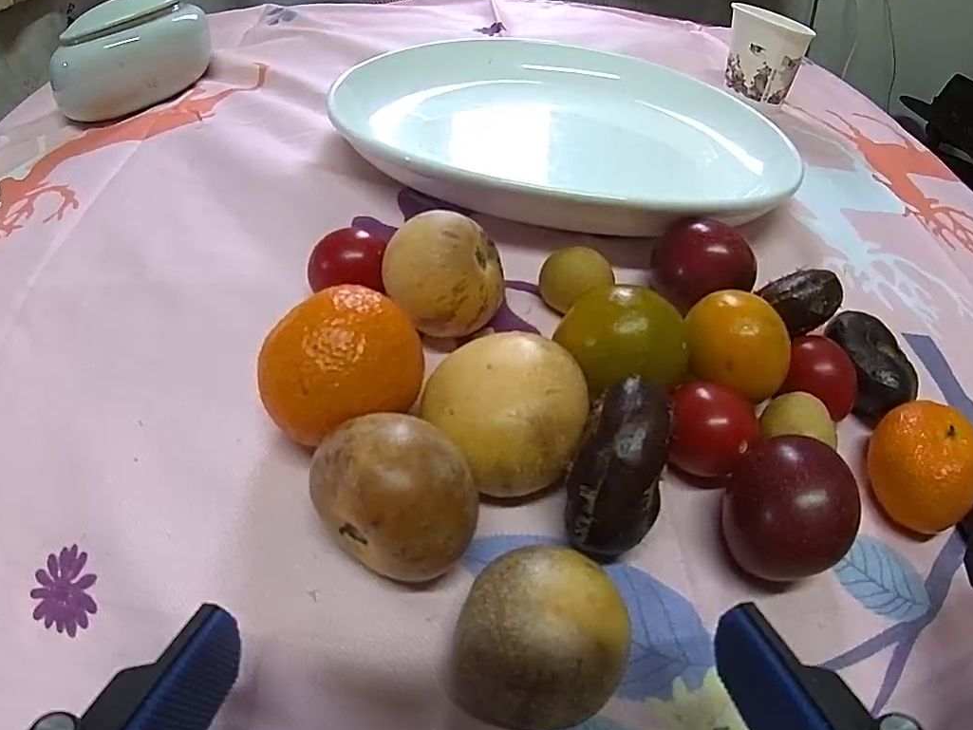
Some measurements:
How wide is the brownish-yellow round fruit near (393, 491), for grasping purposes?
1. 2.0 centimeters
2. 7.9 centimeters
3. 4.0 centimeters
3. 4.0 centimeters
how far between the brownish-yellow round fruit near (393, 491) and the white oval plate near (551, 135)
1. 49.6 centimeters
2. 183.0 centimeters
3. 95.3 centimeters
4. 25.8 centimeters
4. 25.8 centimeters
